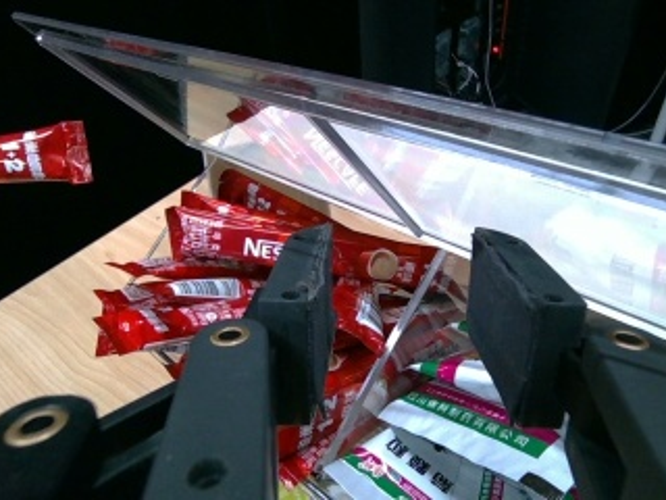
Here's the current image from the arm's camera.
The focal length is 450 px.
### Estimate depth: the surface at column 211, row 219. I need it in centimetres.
20.4 cm from the camera.

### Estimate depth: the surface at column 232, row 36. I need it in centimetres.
132.2 cm from the camera.

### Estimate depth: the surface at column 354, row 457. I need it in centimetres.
15.1 cm from the camera.

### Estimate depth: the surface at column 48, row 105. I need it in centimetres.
102.2 cm from the camera.

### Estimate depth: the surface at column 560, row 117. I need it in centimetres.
157.8 cm from the camera.

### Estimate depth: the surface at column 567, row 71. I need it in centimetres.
148.4 cm from the camera.

